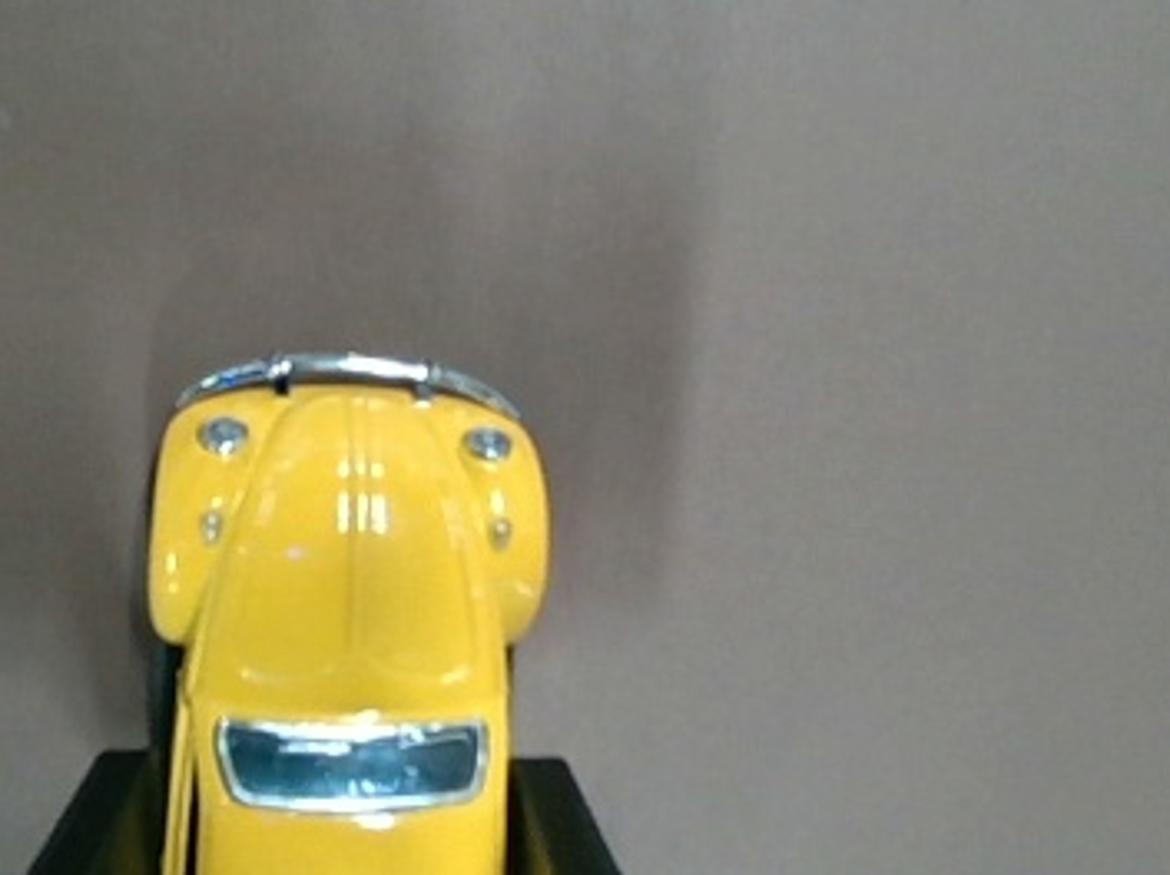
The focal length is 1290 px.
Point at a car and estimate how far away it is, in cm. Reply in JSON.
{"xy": [343, 754], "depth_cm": 13.7}
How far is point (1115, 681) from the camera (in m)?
0.17
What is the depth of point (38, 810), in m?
0.16
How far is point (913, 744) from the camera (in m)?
0.17
